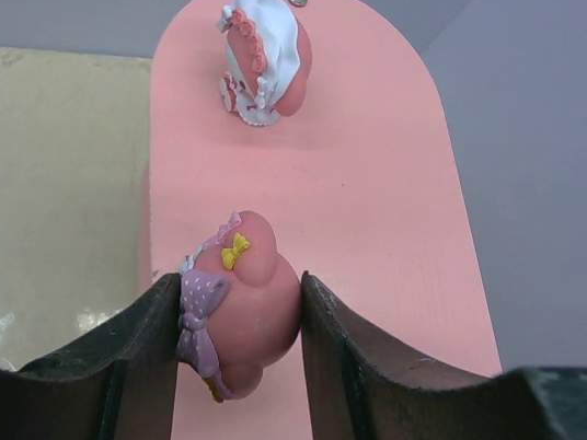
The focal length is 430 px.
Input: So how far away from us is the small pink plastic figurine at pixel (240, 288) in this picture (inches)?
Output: It's 5.1 in away.
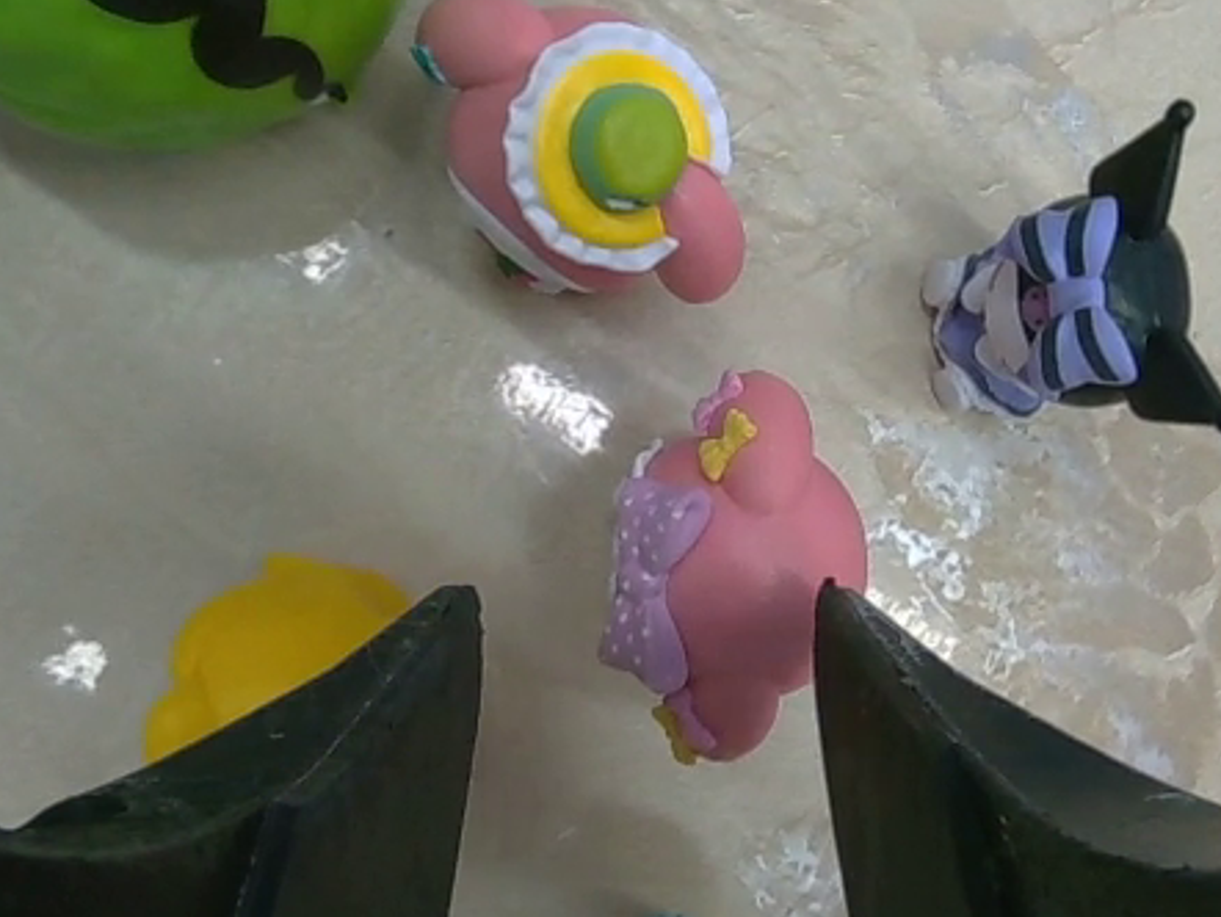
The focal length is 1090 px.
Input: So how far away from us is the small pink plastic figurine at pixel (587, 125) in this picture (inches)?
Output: It's 5.7 in away.
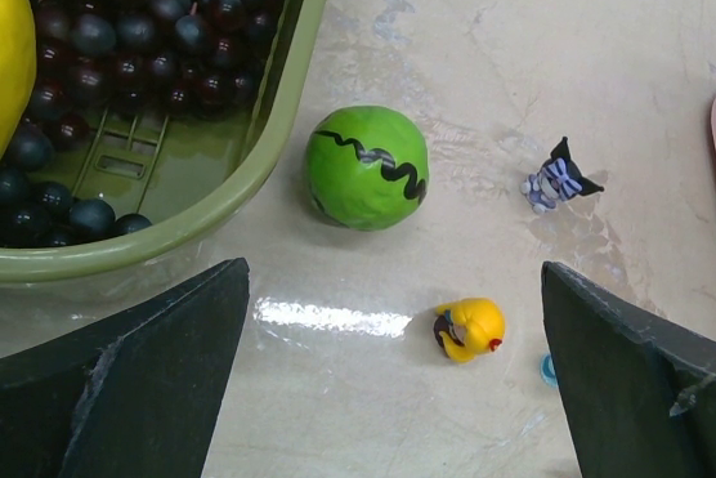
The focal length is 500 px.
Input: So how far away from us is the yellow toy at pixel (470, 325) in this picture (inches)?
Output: It's 12.1 in away.
